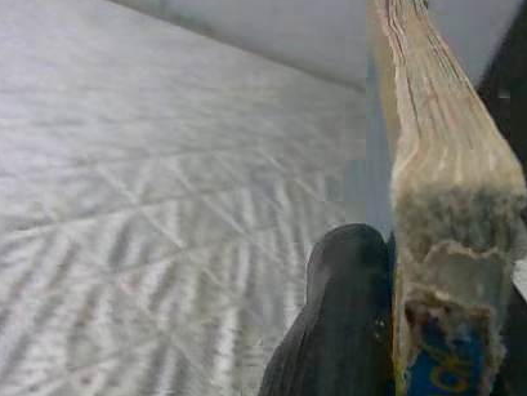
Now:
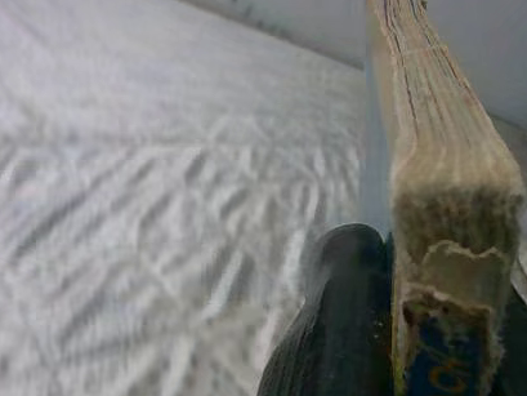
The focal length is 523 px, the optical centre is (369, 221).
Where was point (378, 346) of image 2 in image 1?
on the gripper
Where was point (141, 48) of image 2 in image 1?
[46, 77]
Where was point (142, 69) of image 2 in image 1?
[50, 109]
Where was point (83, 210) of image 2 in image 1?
[2, 332]
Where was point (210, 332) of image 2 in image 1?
out of view
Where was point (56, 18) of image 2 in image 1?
out of view
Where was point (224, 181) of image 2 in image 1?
[150, 258]
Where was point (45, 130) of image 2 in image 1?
out of view
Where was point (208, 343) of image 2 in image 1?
out of view
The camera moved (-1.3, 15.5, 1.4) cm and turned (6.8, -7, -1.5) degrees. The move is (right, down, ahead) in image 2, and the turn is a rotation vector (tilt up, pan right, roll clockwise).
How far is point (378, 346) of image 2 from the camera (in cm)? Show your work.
Match in image 1: it moves with the camera, so can't triangulate
Estimated depth: about 6.5 cm
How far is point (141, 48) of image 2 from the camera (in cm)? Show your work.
Match in image 1: (46, 77)
Lens distortion: small
Without the rotation = (46, 77) rotated by (-6.8, 7, 1.5) degrees = (138, 142)
Shift in y = 142 - 48 = 94 px
Pixels from centre = 142 - 221 = -79 px
Depth = (focal length * move down - pixels from centre * move ahead) / shift = (523 * 15.5 - (-79) * 1.4) / 94 = (8106.5 - (-110.6)) / 94 = 8217.1 / 94 = 87.4 cm
